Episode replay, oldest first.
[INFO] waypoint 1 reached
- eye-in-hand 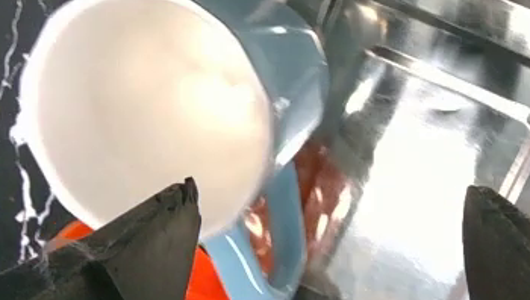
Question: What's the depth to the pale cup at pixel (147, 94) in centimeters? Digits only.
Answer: 20.3

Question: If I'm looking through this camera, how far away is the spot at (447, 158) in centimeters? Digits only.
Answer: 29.1

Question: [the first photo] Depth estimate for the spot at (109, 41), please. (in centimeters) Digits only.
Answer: 20.2

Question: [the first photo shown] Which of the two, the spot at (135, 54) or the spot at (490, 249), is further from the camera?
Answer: spot at (135, 54)

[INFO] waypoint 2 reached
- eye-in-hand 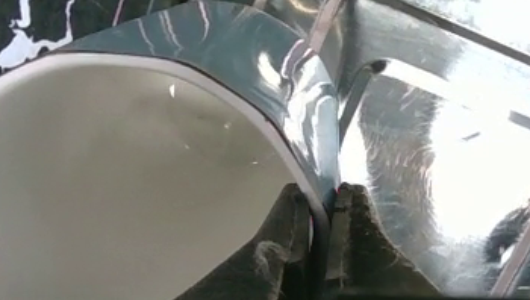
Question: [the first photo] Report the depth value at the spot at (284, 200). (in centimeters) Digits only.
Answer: 24.7

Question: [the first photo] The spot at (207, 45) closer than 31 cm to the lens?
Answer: yep

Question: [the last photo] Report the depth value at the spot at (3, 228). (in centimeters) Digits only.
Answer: 15.9

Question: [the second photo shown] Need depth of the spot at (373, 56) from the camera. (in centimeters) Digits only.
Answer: 23.1

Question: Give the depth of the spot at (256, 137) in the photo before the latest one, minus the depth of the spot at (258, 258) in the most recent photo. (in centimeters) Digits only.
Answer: 9.4

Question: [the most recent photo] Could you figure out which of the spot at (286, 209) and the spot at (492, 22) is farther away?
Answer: spot at (492, 22)

